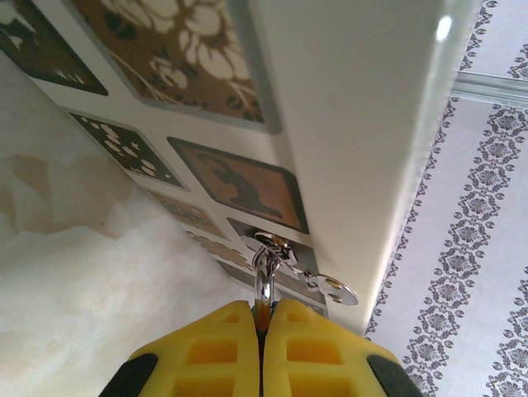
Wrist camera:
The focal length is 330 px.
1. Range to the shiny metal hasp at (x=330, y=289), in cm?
11.0 cm.
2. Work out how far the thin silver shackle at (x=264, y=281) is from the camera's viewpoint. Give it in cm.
8.9 cm.
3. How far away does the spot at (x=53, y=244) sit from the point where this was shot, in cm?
9.5 cm.
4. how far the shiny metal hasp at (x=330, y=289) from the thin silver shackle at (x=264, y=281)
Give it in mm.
31 mm.
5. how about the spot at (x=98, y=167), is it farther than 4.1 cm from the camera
Yes.
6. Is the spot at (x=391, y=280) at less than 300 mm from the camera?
No.
